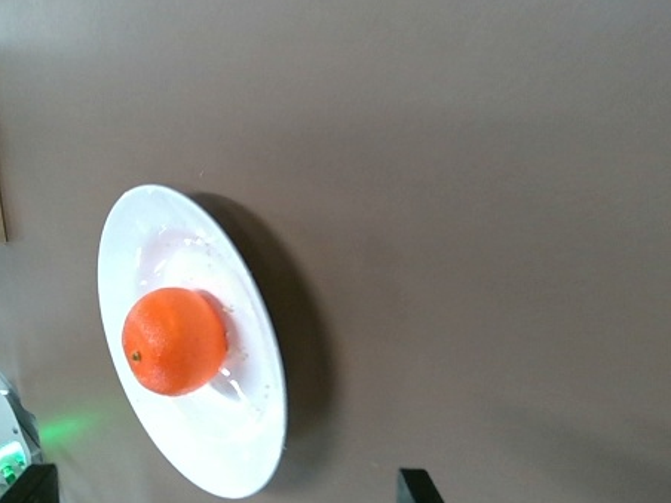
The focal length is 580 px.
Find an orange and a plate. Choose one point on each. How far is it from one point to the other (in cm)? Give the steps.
Orange: pixel (172, 330), depth ≈ 37.2 cm
Plate: pixel (223, 432), depth ≈ 41.9 cm
Offset across the image ≈ 8.4 cm
Depth offset = 41.9 − 37.2 = 4.7 cm
Straight-line distance = √(offset across the image² + depth offset²) = √(8.4² + 4.7²) = 9.6 cm
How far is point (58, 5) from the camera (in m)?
0.487
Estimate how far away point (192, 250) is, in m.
0.402
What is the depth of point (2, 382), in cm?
95.3
